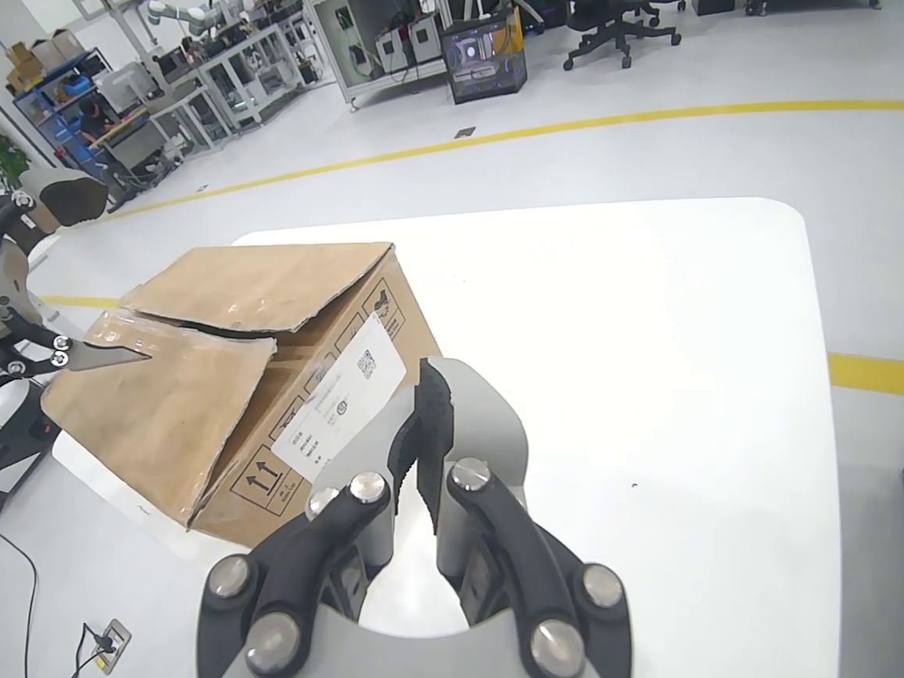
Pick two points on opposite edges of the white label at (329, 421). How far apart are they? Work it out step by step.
Actual size: about 12.5 cm
Edge pixels: (294, 468), (391, 342)
Size in the image = sqrt((391 - 294)^2 + (468 - 342)^2) = 159 px
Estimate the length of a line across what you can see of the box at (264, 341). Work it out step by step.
Actual size: about 23.5 cm
Edge pixels: (135, 489), (350, 244)
Size in the image = sqrt((350 - 135)^2 + (489 - 244)^2) = 326 px
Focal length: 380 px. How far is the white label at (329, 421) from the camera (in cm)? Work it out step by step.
Distance from the camera = focal length * actual size / size in the image = 380 * 12.5 / 159 = 29.9 cm
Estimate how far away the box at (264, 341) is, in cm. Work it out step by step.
Distance from the camera = focal length * actual size / size in the image = 380 * 23.5 / 326 = 27.4 cm
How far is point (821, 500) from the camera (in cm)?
23.9
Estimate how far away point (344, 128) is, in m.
3.06
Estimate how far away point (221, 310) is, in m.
0.30
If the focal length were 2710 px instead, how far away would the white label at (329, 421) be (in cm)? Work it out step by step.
Distance from the camera = focal length * actual size / size in the image = 2710 * 12.5 / 159 = 213.1 cm
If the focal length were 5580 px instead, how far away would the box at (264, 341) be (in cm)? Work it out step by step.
Distance from the camera = focal length * actual size / size in the image = 5580 * 23.5 / 326 = 402.2 cm
